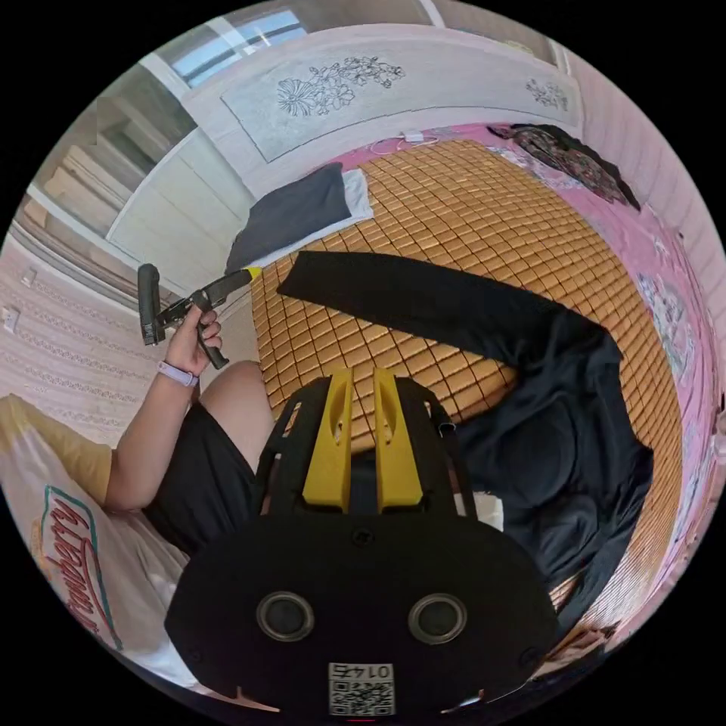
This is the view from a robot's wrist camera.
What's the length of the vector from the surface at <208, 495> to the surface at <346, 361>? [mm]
295 millimetres

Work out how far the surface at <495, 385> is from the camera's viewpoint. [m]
0.253 metres

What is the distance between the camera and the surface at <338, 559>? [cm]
3.8 centimetres

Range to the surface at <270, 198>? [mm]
427 millimetres

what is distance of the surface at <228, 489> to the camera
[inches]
9.6 inches

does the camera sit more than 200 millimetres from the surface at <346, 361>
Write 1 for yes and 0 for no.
1

